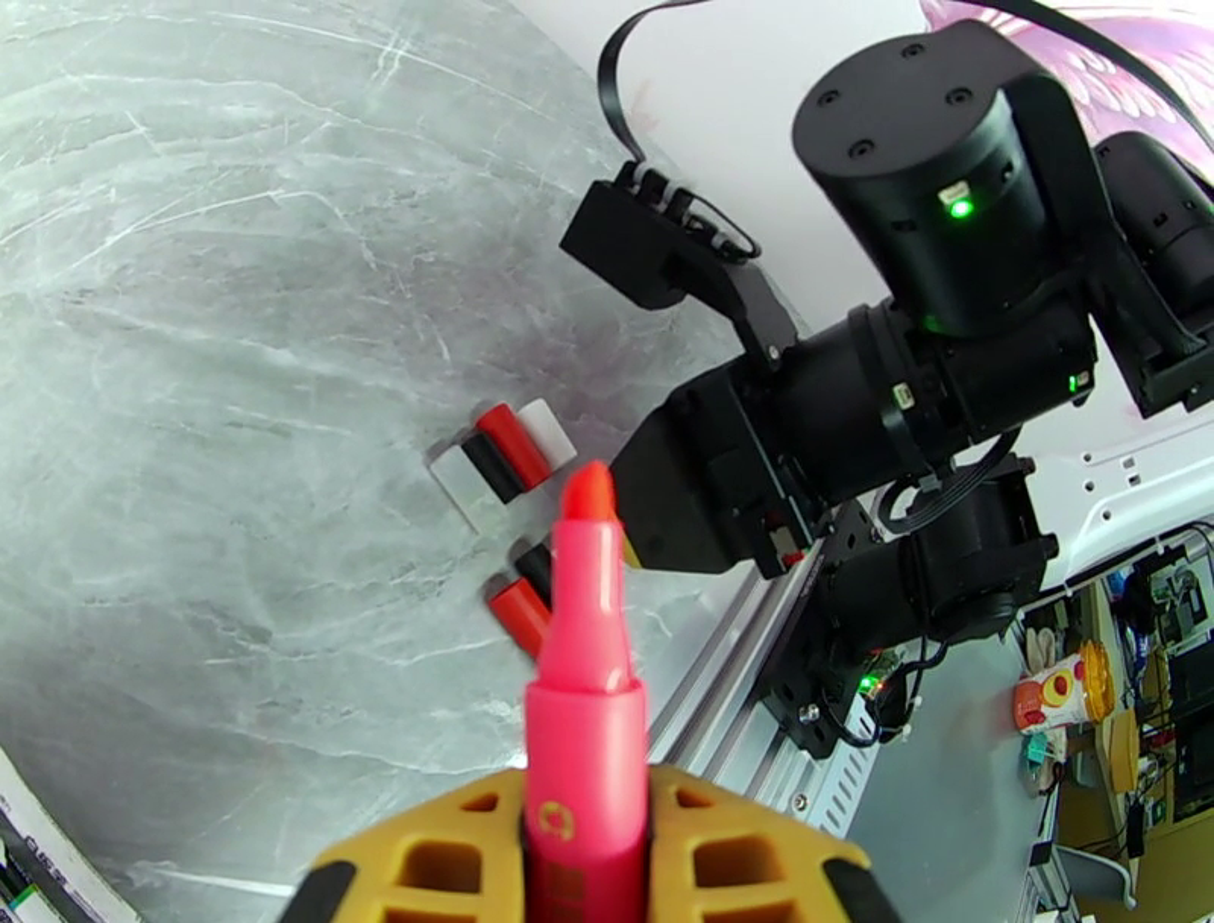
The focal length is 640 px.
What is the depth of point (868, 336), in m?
0.179
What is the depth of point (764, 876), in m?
0.065
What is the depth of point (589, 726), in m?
0.066
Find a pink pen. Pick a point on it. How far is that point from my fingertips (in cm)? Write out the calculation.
Where the fingertips would meet: pixel (608, 790), depth ~ 9.0 cm
Pink pen: pixel (584, 714), depth ~ 6.6 cm
Ahead = object depth - fingertip depth = 6.6 - 9.0 = -2.4 cm
Right of the fingertips ~ -0.3 cm
Down from the fingertips ~ -2.3 cm
Total distance = sqrt(ahead**2 + right**2 + down**2) = sqrt((-2.4)**2 + (-0.3)**2 + (-2.3)**2) = 3.3 cm
